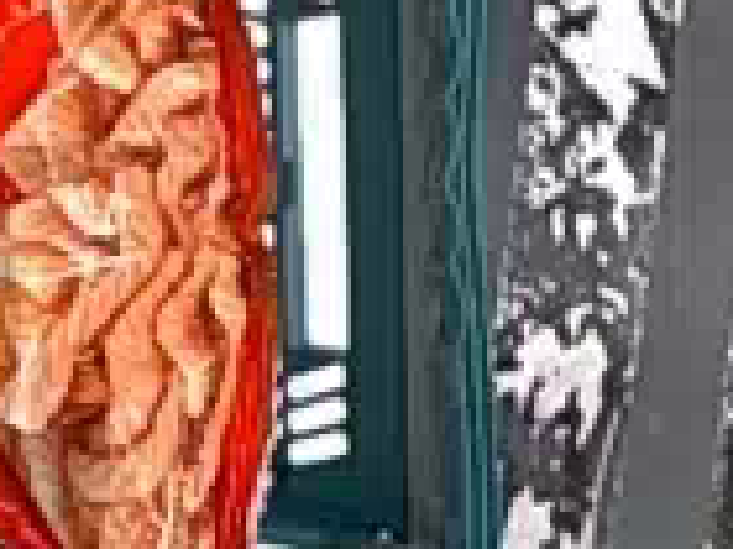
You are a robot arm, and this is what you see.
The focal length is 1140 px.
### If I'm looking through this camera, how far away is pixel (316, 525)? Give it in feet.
1.0 ft

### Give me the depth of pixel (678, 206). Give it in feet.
6.8 ft

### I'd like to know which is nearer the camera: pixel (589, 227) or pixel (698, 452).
pixel (589, 227)

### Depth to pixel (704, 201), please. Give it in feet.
7.0 ft

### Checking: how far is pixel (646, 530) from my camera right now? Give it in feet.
6.8 ft

